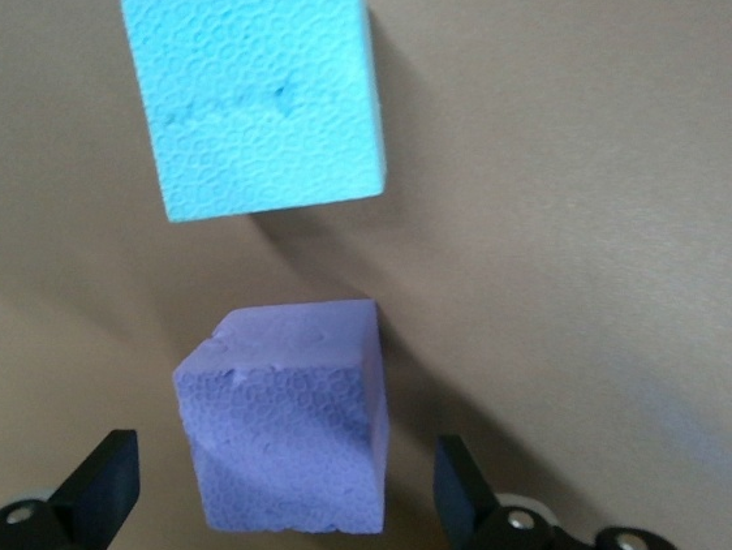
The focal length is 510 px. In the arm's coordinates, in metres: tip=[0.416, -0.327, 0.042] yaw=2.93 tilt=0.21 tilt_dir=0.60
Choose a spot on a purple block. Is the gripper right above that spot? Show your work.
Purple block: at (287, 435)
Where the gripper would land: (287, 459)
Error right in the image: about 0.002 m
Error up in the image: about 0.015 m
Image right, in the arm's axes = (cos(yaw), sin(yaw)) = (cos(2.93), sin(2.93)) = (-0.978, 0.210)
Image up, in the arm's axes = (-sin(yaw), cos(yaw)) = (-0.210, -0.978)
Move = error right * image right + error up * image up = 0.002 * (-0.978, 0.210) + 0.015 * (-0.210, -0.978) = (-0.005, -0.014) m
Target = tip + move = (0.416, -0.327) + (-0.005, -0.014) = (0.411, -0.341) m
Distance to move = sqrt((-0.005)^2 + (-0.014)^2) = 0.015 m
Lined up (within 0.02 m)? 0.015 < 0.02, so yes
